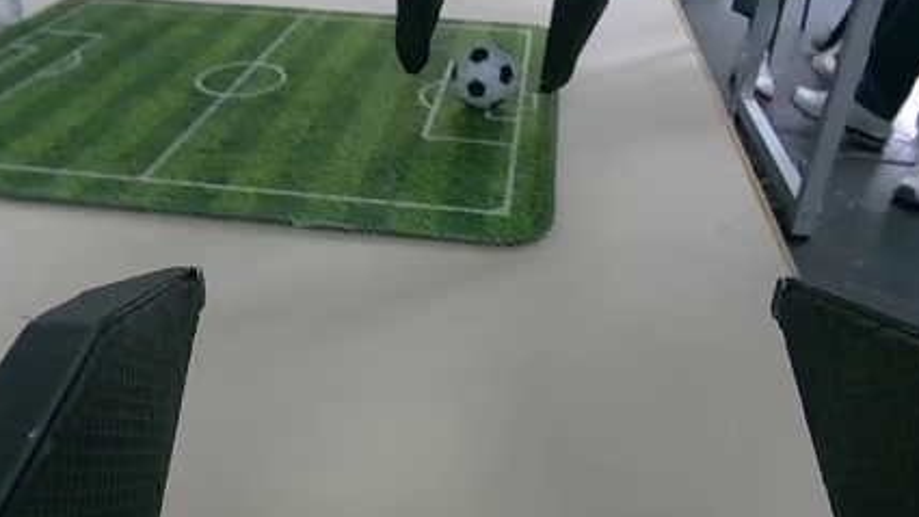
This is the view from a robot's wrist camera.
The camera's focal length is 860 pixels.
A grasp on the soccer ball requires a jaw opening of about 0.9in.
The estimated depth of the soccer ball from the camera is 11.6in.
